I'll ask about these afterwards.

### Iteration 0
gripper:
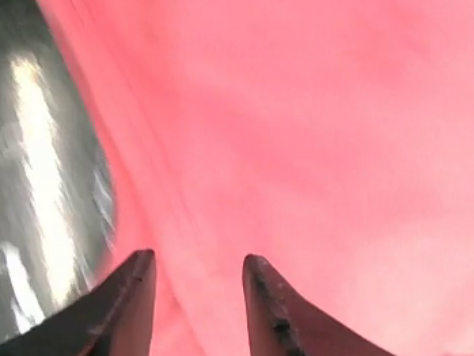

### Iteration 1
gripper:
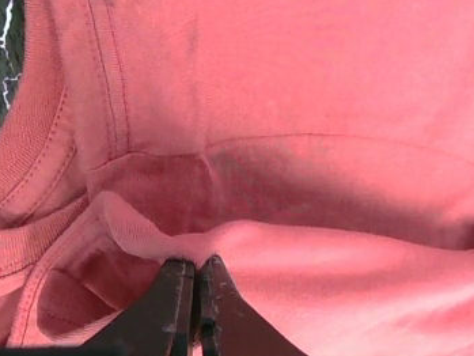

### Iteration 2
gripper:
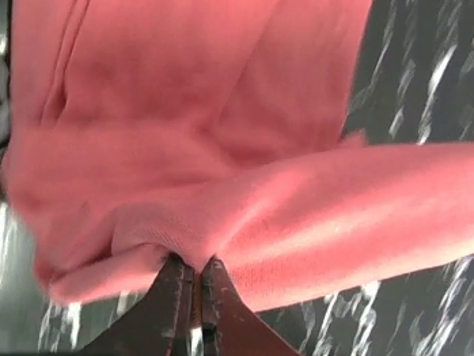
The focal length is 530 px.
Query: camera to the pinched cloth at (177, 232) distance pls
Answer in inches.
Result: 5.6 in
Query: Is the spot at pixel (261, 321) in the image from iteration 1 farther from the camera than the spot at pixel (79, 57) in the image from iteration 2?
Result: no
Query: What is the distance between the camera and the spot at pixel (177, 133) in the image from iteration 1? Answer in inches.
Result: 7.5 in
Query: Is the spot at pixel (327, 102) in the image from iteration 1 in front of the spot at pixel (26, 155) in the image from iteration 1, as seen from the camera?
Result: no
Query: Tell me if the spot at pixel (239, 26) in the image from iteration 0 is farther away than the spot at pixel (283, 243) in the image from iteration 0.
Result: no
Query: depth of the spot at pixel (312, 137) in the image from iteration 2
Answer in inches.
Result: 13.5 in
